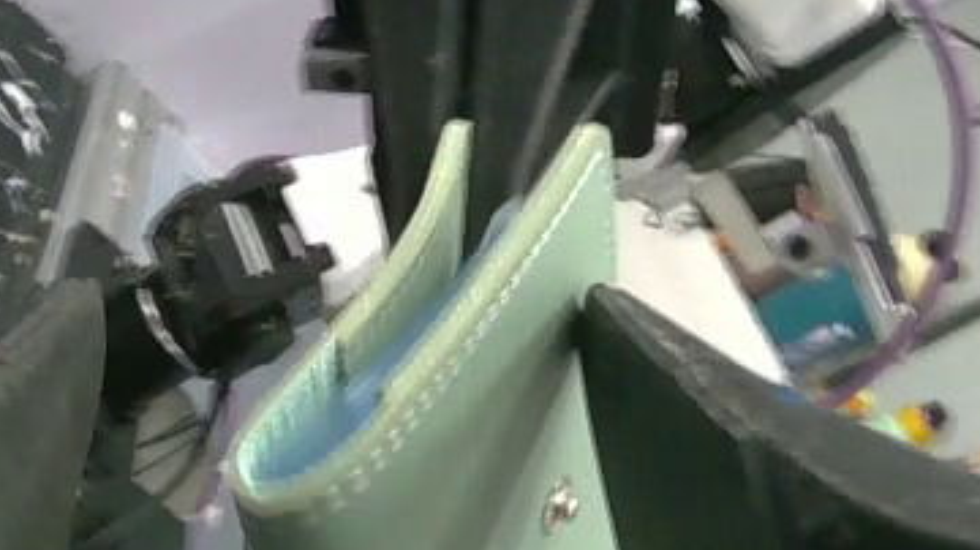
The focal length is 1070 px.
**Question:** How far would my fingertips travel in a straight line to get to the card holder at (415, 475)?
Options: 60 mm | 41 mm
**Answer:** 41 mm

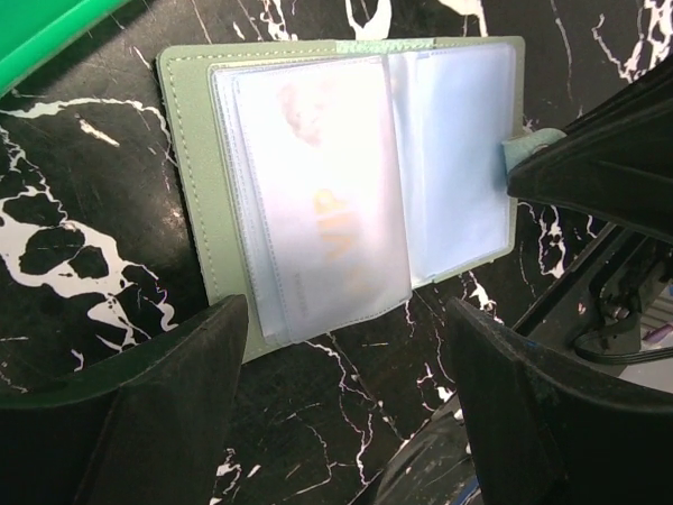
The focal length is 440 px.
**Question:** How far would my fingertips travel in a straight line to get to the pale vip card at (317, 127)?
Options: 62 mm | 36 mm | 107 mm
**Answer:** 62 mm

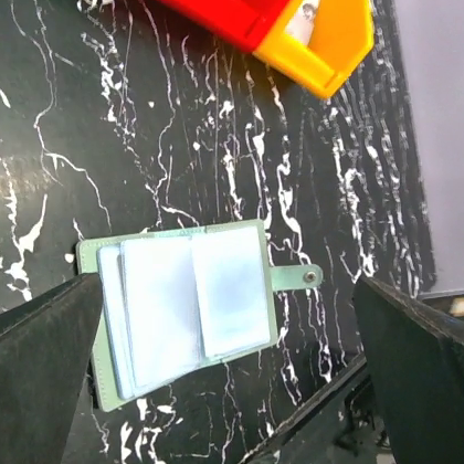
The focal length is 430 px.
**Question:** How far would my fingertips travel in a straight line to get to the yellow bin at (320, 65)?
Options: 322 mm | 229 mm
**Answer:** 322 mm

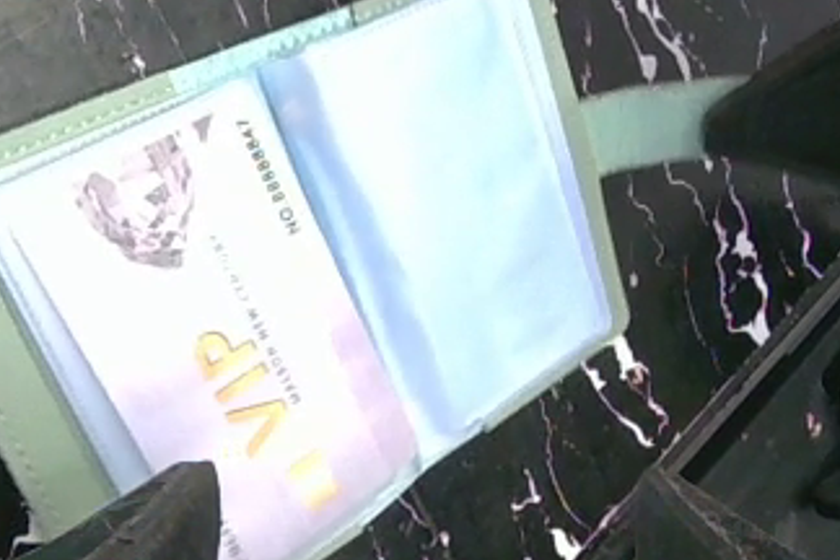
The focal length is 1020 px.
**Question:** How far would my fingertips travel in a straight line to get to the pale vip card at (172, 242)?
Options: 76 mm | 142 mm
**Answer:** 76 mm

